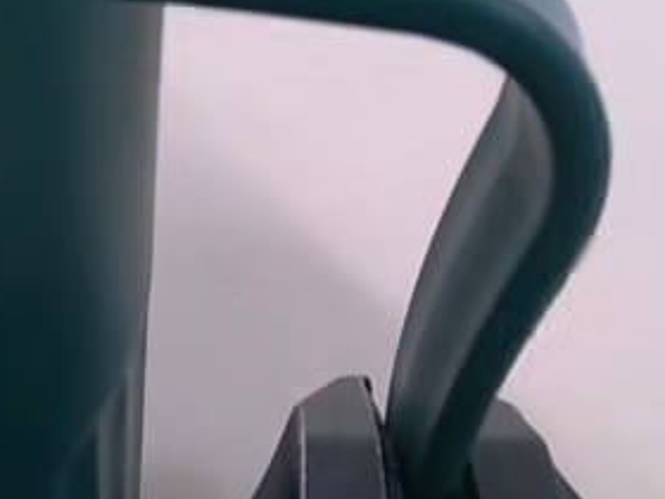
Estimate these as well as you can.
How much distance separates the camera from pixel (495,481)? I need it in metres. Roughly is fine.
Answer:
The depth is 0.07 metres.
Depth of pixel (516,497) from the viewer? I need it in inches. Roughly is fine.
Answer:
Depth: 3 inches.
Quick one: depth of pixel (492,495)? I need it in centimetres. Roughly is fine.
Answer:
Depth: 7 centimetres.
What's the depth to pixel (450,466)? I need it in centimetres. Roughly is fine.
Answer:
Around 7 centimetres.
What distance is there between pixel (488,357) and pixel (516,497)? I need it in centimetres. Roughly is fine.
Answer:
Around 1 centimetre.
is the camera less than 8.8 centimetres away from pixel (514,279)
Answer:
Yes
